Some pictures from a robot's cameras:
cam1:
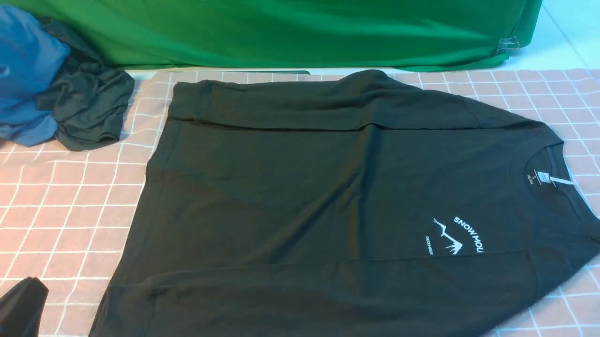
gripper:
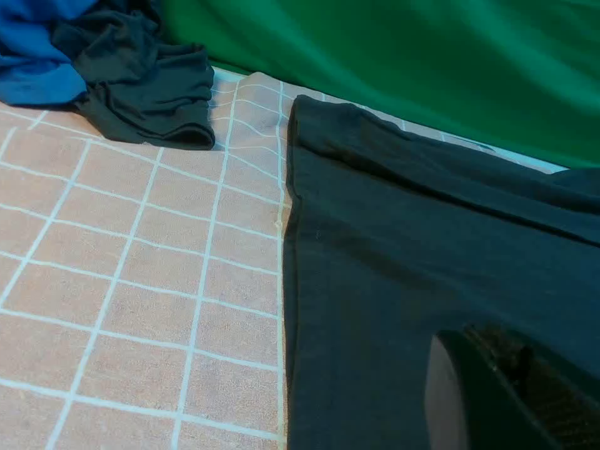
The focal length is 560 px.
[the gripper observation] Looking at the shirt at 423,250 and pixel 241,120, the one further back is pixel 241,120.
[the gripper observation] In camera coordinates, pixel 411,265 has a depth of 0.410 m.
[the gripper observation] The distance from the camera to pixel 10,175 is 0.351 m.
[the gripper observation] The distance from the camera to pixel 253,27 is 0.591 m.
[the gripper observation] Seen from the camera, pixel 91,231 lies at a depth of 0.333 m.
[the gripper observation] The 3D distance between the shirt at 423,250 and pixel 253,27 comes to 0.308 m.
